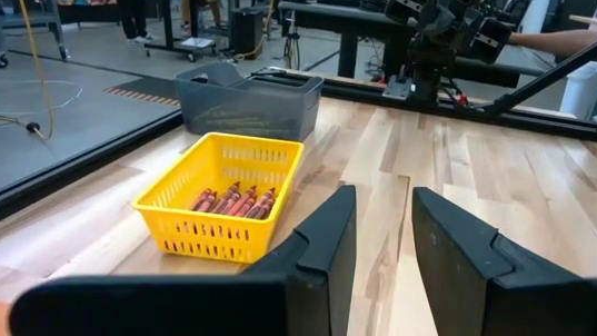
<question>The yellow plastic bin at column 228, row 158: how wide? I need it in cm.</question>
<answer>11.6 cm</answer>
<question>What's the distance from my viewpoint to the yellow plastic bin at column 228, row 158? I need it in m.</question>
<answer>0.415 m</answer>
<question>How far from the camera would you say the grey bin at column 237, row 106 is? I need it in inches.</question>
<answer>19.5 in</answer>
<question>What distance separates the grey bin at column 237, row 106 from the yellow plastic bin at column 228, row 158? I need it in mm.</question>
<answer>105 mm</answer>
